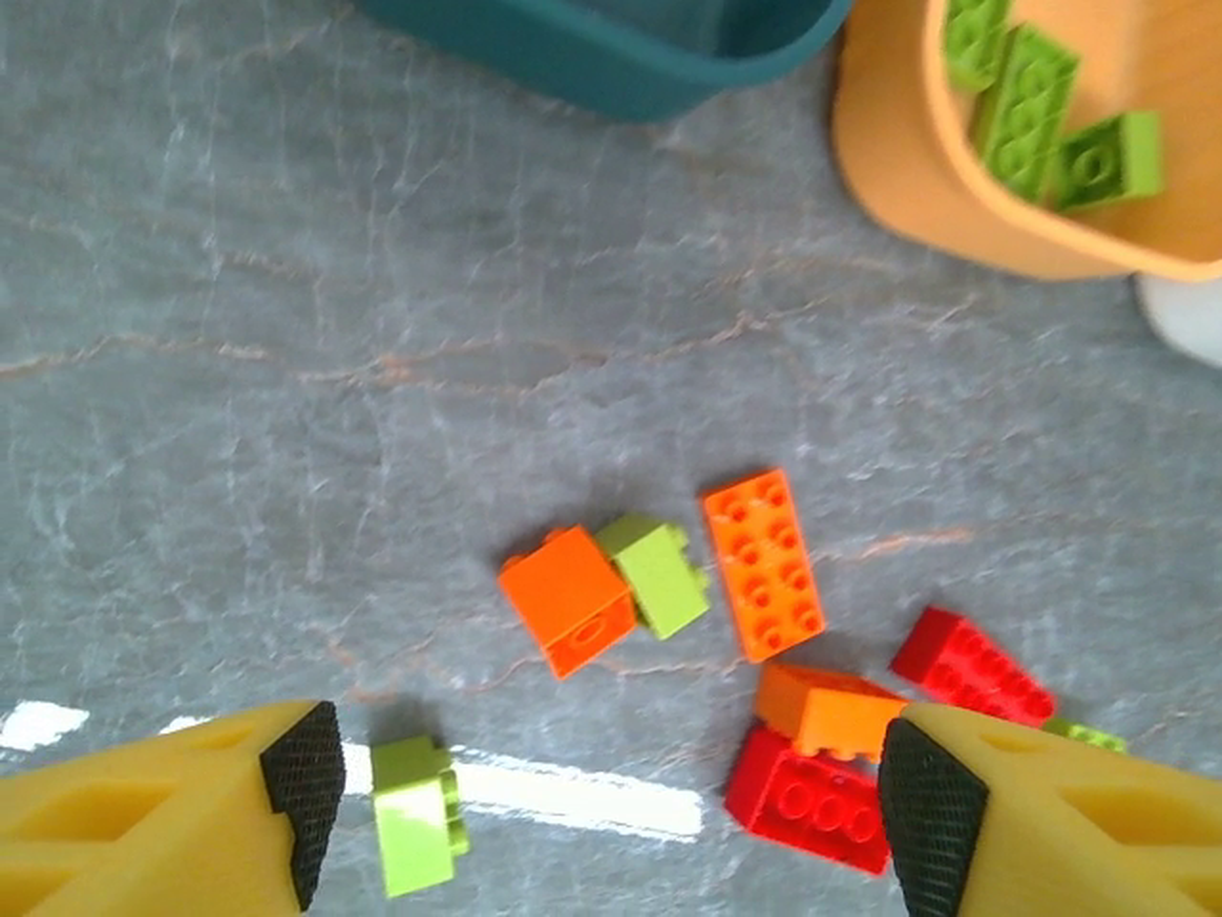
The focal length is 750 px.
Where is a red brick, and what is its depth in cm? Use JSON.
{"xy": [812, 803], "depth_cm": 26.3}
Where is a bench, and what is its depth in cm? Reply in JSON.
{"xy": [289, 383], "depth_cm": 22.2}
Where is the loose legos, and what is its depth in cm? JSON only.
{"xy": [823, 709], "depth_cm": 25.2}
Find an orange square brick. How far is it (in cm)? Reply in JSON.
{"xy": [568, 600], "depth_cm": 22.6}
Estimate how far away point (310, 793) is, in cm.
8.5
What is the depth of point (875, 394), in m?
0.290
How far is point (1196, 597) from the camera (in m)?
0.356
